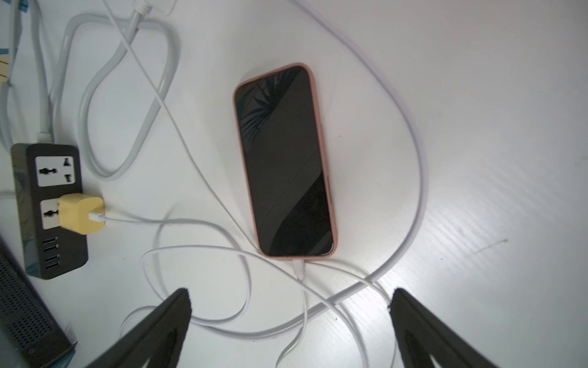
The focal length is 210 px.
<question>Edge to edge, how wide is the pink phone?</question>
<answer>Looks like 76 mm.</answer>
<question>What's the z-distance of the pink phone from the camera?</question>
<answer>About 180 mm from the camera.</answer>
